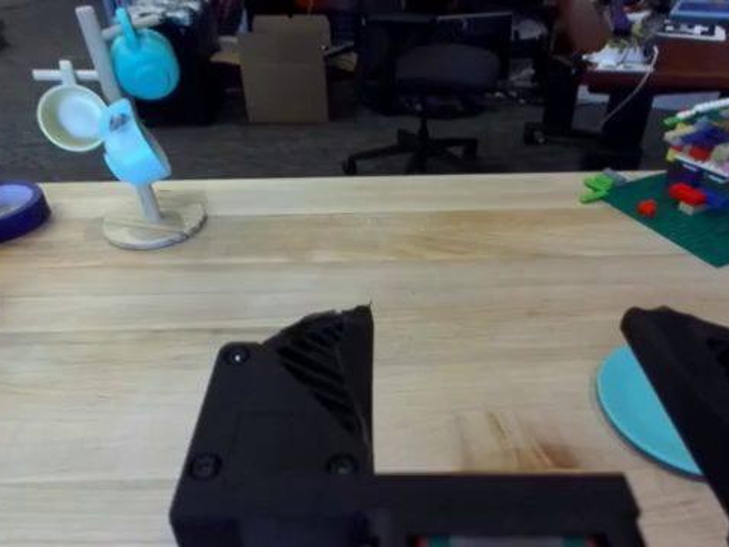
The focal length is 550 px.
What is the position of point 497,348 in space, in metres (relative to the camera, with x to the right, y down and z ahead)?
(0.102, 0.057, 0.420)

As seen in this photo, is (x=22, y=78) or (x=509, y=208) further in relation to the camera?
(x=22, y=78)

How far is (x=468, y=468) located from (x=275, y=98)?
10.004 ft

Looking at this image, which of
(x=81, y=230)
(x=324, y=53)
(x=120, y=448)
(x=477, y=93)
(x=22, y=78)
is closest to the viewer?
(x=120, y=448)

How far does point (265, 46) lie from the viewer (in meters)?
2.951

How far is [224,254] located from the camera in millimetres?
533

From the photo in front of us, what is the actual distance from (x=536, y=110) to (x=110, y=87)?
3144 millimetres

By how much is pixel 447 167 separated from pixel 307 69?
3.341 ft

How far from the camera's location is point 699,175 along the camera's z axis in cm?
57.2

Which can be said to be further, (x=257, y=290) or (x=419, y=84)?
(x=419, y=84)

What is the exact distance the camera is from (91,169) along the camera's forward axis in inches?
112.05

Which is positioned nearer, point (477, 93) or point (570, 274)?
point (570, 274)

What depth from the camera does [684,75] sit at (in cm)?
130.5

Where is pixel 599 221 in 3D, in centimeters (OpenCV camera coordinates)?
(24.1, -5.4, 56.5)

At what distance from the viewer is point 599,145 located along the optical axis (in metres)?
1.511

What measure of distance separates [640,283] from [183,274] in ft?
1.341

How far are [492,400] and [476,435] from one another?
33mm

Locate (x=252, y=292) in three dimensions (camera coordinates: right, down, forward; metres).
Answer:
(-0.098, 0.017, 0.486)

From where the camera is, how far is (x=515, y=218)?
1.886 feet

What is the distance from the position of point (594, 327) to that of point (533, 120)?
2944mm

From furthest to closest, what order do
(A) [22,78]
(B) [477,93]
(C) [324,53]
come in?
1. (A) [22,78]
2. (C) [324,53]
3. (B) [477,93]

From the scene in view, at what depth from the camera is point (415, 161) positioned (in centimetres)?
249.1

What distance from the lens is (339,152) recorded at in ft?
9.369
